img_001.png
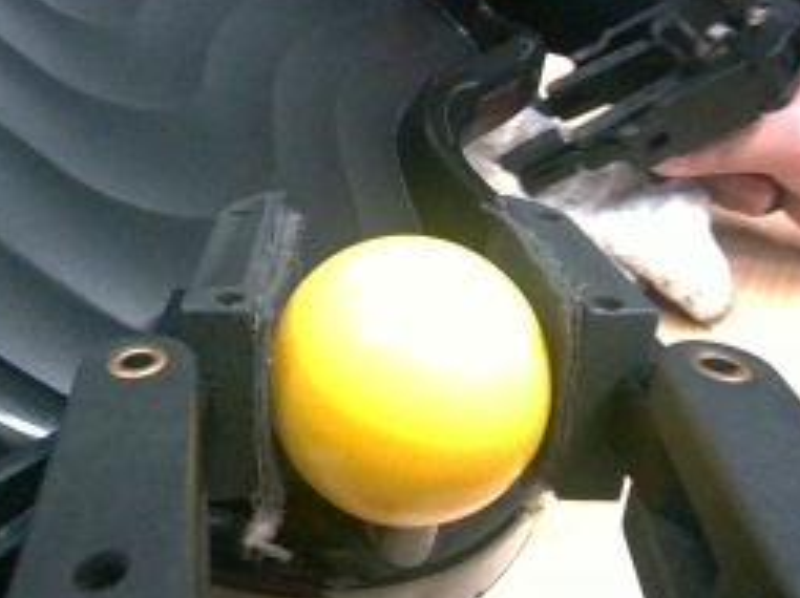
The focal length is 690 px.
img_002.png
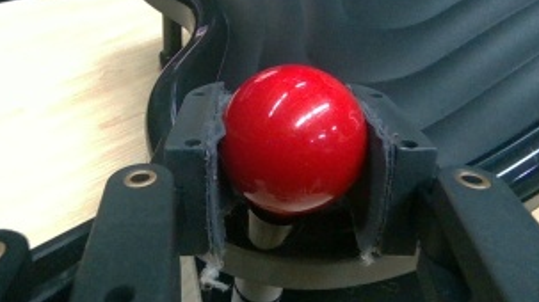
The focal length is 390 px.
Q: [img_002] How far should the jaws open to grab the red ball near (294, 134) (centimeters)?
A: 3.1 cm.
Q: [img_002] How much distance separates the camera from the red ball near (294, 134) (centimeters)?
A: 7.7 cm.
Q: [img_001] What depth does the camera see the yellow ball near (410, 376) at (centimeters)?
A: 7.6 cm.
